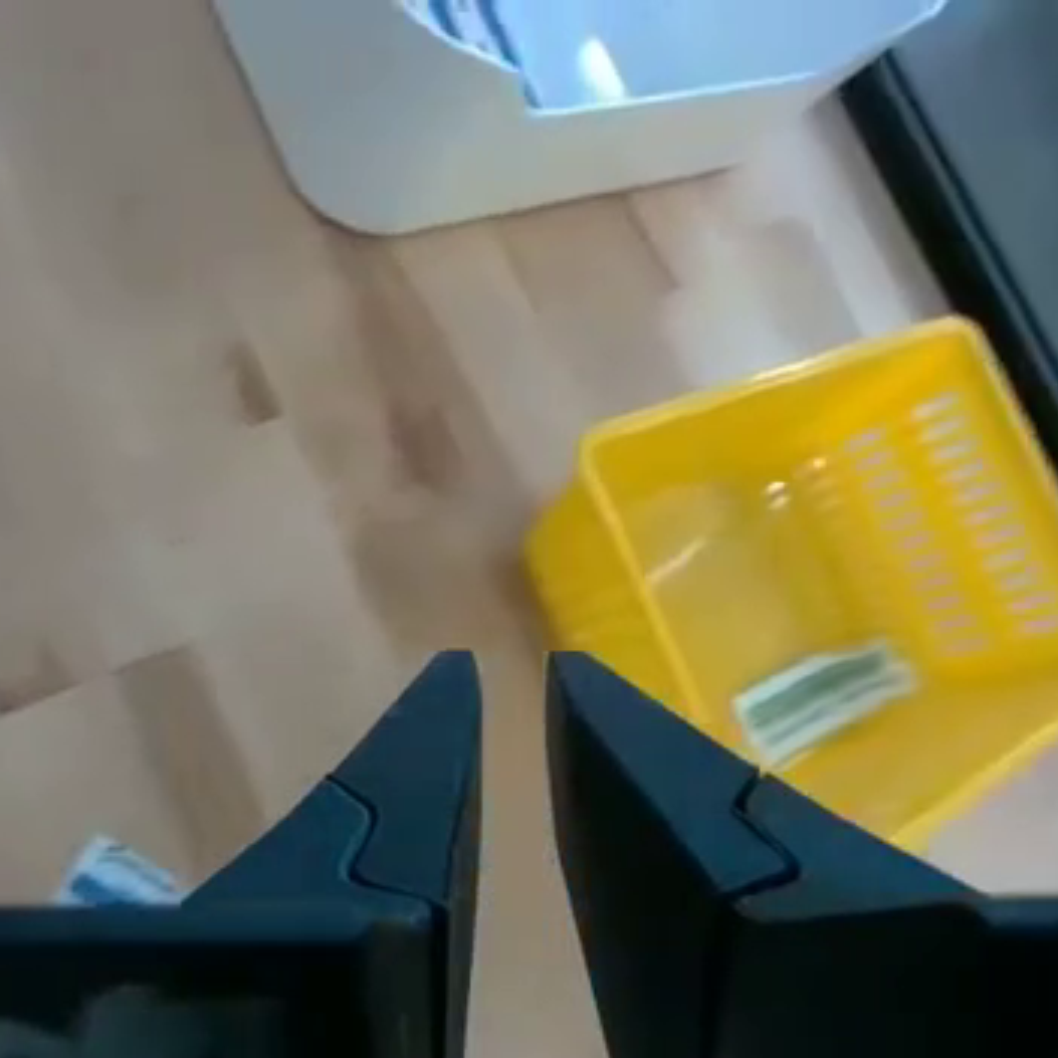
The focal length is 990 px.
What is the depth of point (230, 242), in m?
0.258
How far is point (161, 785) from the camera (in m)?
0.213
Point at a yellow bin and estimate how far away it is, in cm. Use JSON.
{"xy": [812, 513], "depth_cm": 31.3}
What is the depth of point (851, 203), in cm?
37.1
